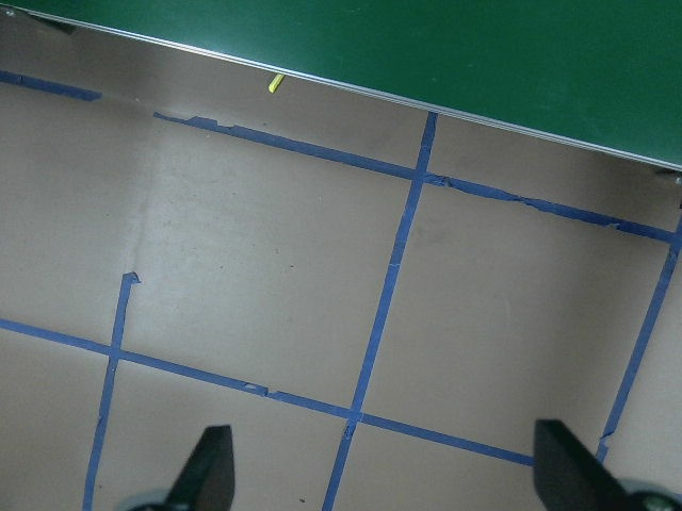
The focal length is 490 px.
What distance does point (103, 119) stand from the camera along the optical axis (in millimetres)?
458

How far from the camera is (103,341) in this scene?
1.612 ft

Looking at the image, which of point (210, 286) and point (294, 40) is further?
point (210, 286)

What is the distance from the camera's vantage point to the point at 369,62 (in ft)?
1.205

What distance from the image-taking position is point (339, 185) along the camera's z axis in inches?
17.78

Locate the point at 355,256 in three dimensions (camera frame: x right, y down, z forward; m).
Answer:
(0.009, 0.001, 0.460)

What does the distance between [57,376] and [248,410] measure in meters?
0.200

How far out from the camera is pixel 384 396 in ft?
1.570

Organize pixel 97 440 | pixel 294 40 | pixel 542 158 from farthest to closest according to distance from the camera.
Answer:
pixel 97 440 > pixel 542 158 > pixel 294 40

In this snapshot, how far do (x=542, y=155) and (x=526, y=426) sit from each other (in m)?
0.255

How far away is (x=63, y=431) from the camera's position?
51.0 cm

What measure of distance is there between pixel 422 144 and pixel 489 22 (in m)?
0.113

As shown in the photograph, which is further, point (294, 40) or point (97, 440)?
point (97, 440)

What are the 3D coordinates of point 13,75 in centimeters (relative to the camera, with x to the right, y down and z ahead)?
(-31.0, -16.8, 45.8)

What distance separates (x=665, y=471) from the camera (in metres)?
0.468

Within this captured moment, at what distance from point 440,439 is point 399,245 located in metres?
0.195

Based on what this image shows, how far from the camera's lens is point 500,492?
1.587 ft

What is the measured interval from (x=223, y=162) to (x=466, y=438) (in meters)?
0.351

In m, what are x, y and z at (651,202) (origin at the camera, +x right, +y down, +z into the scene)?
(0.271, -0.046, 0.434)

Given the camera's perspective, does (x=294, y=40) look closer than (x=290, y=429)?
Yes

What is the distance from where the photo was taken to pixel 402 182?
1.467 feet

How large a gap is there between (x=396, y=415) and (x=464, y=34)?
34.3cm

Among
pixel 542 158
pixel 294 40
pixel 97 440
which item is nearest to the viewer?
pixel 294 40
